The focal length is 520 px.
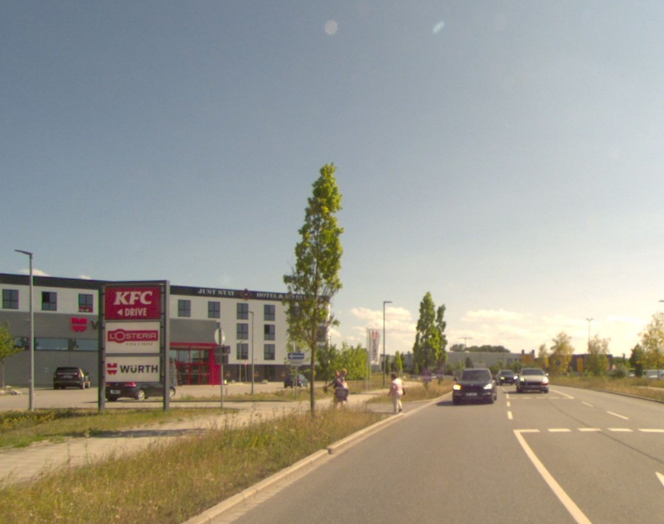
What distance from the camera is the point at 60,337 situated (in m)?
53.8

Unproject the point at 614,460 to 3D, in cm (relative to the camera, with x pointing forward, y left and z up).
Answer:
(780, -487, -334)

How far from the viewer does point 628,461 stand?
7.58 meters

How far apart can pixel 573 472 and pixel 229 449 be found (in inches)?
242

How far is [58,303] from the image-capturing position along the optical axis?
82065 millimetres

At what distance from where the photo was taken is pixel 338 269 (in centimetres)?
1455

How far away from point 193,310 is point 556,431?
7828 centimetres

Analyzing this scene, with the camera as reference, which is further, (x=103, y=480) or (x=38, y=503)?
(x=103, y=480)

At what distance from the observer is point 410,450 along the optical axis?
1023 centimetres

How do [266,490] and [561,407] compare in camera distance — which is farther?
[561,407]

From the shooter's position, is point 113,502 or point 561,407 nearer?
point 113,502

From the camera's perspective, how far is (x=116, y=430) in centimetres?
1448

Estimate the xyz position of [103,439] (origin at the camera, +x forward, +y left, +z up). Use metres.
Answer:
(12.93, 5.10, -4.14)

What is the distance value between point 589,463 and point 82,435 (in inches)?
464

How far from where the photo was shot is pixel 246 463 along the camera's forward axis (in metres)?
8.86

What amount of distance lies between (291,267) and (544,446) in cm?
796

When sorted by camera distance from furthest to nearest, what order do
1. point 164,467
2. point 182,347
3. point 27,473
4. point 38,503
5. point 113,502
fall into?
point 182,347 → point 27,473 → point 164,467 → point 113,502 → point 38,503

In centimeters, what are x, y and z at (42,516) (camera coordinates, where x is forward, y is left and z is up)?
(616, 311, -281)

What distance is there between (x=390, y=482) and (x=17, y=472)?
20.0ft

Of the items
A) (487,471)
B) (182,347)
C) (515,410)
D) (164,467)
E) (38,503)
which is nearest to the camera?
(38,503)

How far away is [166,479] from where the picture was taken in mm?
7283

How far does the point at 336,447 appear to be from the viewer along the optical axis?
1074 cm

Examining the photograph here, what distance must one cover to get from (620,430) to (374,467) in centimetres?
768
